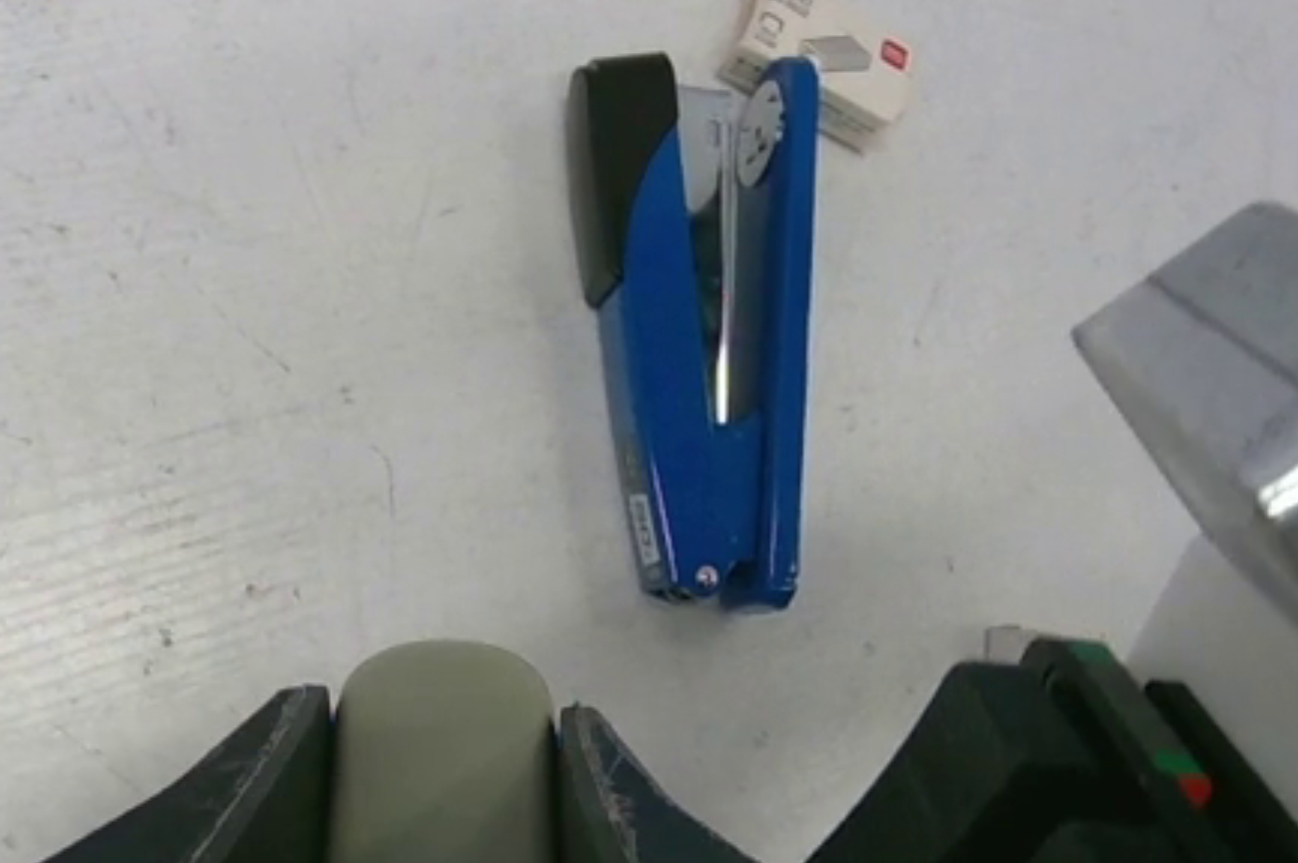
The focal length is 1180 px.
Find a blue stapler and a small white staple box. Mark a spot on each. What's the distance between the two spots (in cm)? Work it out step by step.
Blue stapler: pixel (696, 190), depth ≈ 31.2 cm
Small white staple box: pixel (795, 19), depth ≈ 33.4 cm
Difference in the image plane ≈ 6.6 cm
Depth difference = 33.4 − 31.2 = 2.2 cm
Straight-line distance = √(difference in the image plane² + depth difference²) = √(6.6² + 2.2²) = 7.0 cm
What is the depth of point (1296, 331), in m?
0.11
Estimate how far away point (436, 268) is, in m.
0.32
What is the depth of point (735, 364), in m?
0.31
